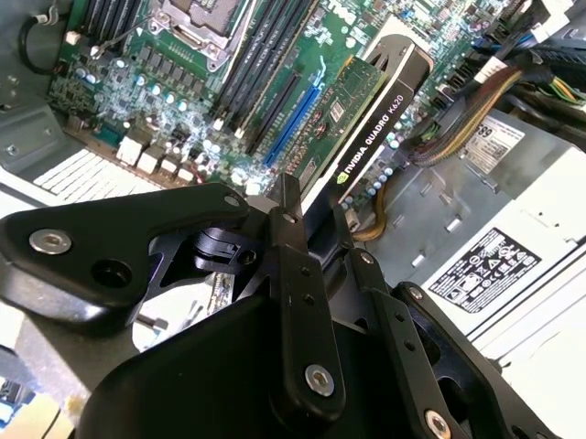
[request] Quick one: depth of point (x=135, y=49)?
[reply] 315 mm.
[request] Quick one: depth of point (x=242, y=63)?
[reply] 319 mm.
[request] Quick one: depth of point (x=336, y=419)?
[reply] 61 mm.
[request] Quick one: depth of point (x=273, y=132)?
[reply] 352 mm.
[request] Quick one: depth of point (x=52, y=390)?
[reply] 62 mm.
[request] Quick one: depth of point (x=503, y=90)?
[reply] 267 mm.
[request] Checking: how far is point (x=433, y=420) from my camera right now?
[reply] 65 mm.
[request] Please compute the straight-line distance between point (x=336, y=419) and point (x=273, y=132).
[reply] 315 mm.
